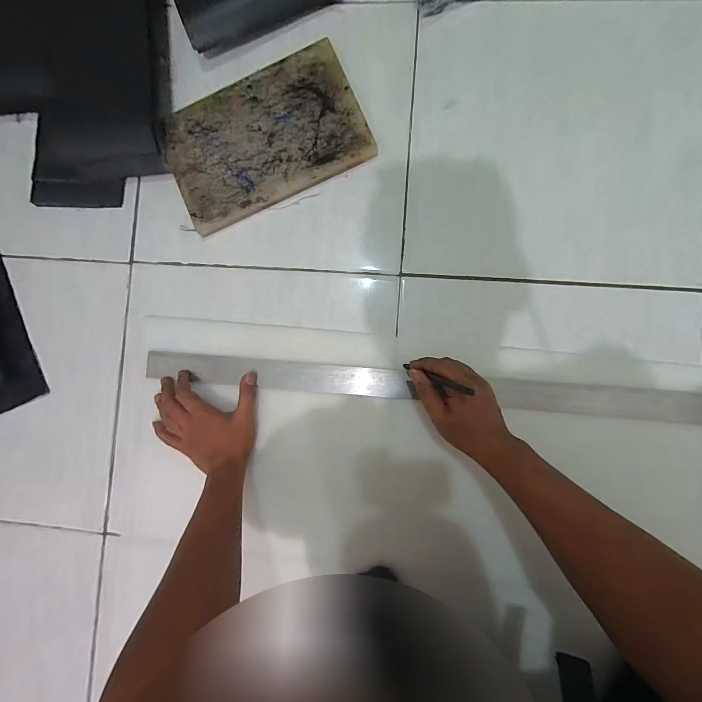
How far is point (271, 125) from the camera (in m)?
0.455
